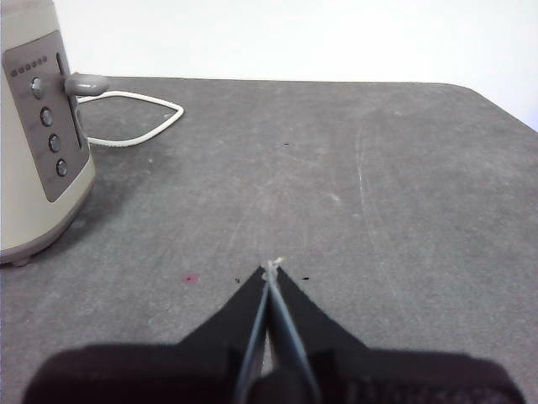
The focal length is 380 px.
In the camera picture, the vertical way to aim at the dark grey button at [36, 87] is up.
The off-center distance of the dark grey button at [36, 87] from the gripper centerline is 16.4 centimetres left.
